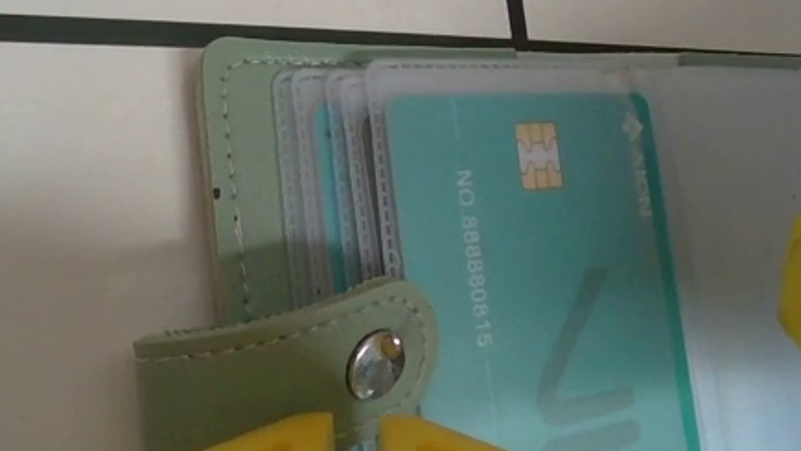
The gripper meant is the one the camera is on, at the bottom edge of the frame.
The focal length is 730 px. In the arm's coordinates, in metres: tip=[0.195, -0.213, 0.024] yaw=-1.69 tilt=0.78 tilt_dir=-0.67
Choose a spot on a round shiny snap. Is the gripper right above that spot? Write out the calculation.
Round shiny snap: at (380, 358)
Where the gripper would land: (353, 446)
Offset right in the picture: about 0.003 m
Offset up in the picture: about 0.011 m
Picture right, in the arm's axes = (cos(yaw), sin(yaw)) = (cos(-1.69), sin(-1.69)) = (-0.119, -0.993)
Picture up, in the arm's axes = (-sin(yaw), cos(yaw)) = (0.993, -0.119)
Move = offset right * picture right + offset up * picture up = 0.003 * (-0.119, -0.993) + 0.011 * (0.993, -0.119) = (0.011, -0.004) m
Goal = tip + move = (0.195, -0.213) + (0.011, -0.004) = (0.206, -0.217) m
Distance to move = sqrt(0.011^2 + (-0.004)^2) = 0.012 m
Lined up (within 0.02 m)? 0.012 < 0.02, so yes
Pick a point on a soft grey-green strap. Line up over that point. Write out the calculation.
Soft grey-green strap: at (212, 385)
Where the gripper would land: (353, 446)
Offset right in the picture: about -0.018 m
Offset up in the picture: about 0.008 m
Picture right, in the arm's axes = (cos(yaw), sin(yaw)) = (cos(-1.69), sin(-1.69)) = (-0.119, -0.993)
Picture up, in the arm's axes = (-sin(yaw), cos(yaw)) = (0.993, -0.119)
Move = offset right * picture right + offset up * picture up = -0.018 * (-0.119, -0.993) + 0.008 * (0.993, -0.119) = (0.010, 0.017) m
Goal = tip + move = (0.195, -0.213) + (0.010, 0.017) = (0.205, -0.196) m
Distance to move = sqrt(0.010^2 + 0.017^2) = 0.01972 m
Lined up before moving (within 0.02 m)? 0.01972 < 0.02, so yes
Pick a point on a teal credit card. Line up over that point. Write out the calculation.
Teal credit card: at (527, 192)
Where the gripper would land: (353, 446)
Offset right in the picture: about 0.035 m
Offset up in the picture: about 0.037 m
Picture right, in the arm's axes = (cos(yaw), sin(yaw)) = (cos(-1.69), sin(-1.69)) = (-0.119, -0.993)
Picture up, in the arm's axes = (-sin(yaw), cos(yaw)) = (0.993, -0.119)
Move = offset right * picture right + offset up * picture up = 0.035 * (-0.119, -0.993) + 0.037 * (0.993, -0.119) = (0.033, -0.039) m
Goal = tip + move = (0.195, -0.213) + (0.033, -0.039) = (0.228, -0.252) m
Distance to move = sqrt(0.033^2 + (-0.039)^2) = 0.051 m
Lined up before moving (within 0.02 m)? 0.051 >= 0.02, so no
